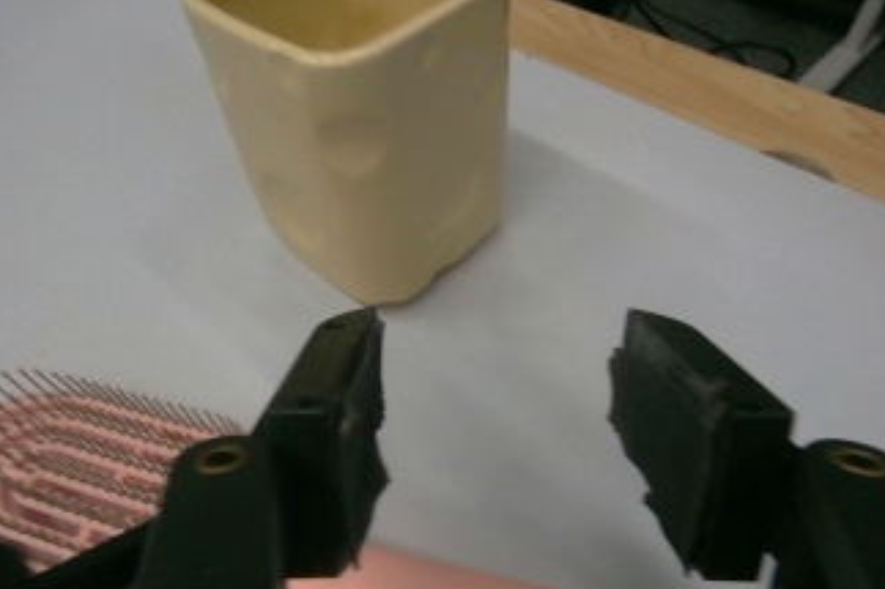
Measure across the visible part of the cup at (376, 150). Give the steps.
Physical span ~ 9.3 cm
Opposite edges: (239, 150), (502, 150)
Apparent span = 502 - 239 = 263 px
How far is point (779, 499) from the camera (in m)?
0.073
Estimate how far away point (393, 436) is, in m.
0.206
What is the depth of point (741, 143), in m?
0.315
